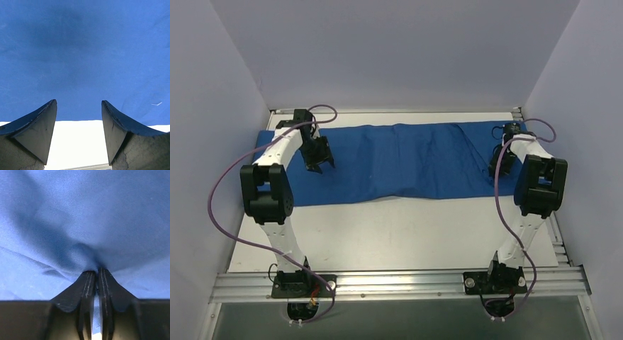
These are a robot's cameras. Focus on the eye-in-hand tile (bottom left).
Operator: What's the camera depth reading for the spot at pixel column 168, row 317?
Robot: around 1.2 inches
Operator: What depth does the camera see the spot at pixel column 23, row 256 at?
Robot: around 5.8 inches
Operator: The drape at column 98, row 209 and the spot at pixel column 23, row 256: distance?
Robot: around 3.0 inches
Operator: What's the distance between the spot at pixel column 67, row 270 and the spot at pixel column 23, row 245?
Robot: around 1.5 inches
Operator: depth of the drape at column 98, row 209
Robot: around 4.3 inches
Operator: From this vantage point, how far off is the spot at pixel column 67, row 270?
Robot: around 5.6 inches
Operator: I need the depth offset of the spot at pixel column 54, row 213 relative to the spot at pixel column 160, row 300, please.
Robot: around 3.3 inches
Operator: How far away from the viewer does the spot at pixel column 23, row 245 sit?
Robot: around 5.2 inches
